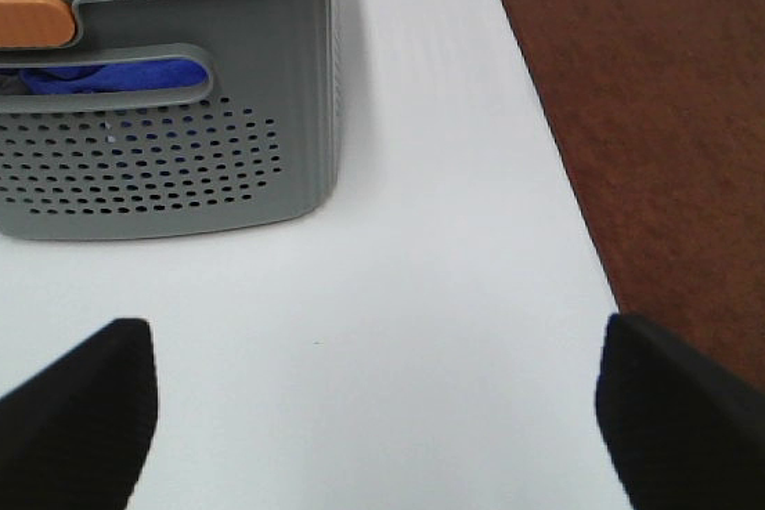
Query: my fingertips and the orange strip: how far apart, in mm? Number only.
Result: 243
